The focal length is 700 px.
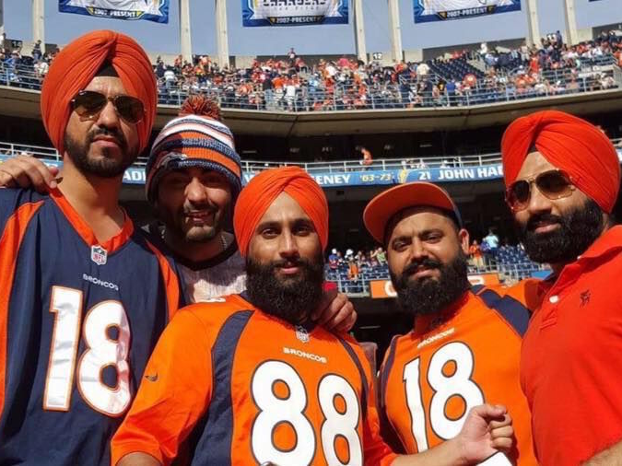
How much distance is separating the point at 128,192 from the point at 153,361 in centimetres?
1861

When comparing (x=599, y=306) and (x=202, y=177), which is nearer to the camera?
(x=599, y=306)

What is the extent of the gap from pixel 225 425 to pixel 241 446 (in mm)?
101

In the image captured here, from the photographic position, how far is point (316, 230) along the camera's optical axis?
3.08 meters

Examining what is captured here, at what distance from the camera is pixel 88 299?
2.77 meters

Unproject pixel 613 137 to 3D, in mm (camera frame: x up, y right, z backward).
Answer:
(3288, 10421, -24189)

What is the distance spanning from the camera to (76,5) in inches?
906

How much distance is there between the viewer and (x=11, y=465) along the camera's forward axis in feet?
8.08

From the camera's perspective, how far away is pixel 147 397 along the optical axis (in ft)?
8.13

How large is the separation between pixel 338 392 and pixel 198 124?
172 centimetres

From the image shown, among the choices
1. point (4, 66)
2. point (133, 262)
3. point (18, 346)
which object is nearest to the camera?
point (18, 346)

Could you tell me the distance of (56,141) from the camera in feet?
10.2

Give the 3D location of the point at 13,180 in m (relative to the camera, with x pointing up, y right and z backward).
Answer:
(0.21, -1.20, -2.83)

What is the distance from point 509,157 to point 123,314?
1973 millimetres

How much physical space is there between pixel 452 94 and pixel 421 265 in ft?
69.1

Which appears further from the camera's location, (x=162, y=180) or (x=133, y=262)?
(x=162, y=180)

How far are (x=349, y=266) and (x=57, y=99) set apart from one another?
57.1 ft

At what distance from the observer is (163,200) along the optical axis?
373 centimetres

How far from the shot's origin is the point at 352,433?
9.14 feet

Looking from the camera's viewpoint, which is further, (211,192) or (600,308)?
(211,192)

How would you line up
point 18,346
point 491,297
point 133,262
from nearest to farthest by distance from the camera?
point 18,346 < point 133,262 < point 491,297

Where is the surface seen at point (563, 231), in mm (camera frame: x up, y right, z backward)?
(6, 1129, -3137)

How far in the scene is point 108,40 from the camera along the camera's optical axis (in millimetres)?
3046
